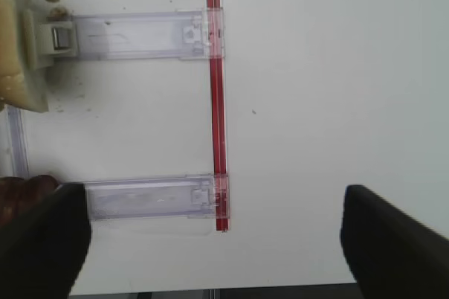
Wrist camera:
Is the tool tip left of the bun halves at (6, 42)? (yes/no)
no
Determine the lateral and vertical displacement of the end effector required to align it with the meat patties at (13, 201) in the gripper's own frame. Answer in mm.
left: 139 mm / down: 77 mm
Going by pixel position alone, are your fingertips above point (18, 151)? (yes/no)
no
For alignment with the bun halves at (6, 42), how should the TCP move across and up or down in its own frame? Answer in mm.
left: 109 mm / up: 38 mm
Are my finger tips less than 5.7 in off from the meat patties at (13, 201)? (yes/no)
no
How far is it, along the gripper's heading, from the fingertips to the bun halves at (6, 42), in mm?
~94 mm
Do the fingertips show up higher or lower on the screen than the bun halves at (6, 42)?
lower
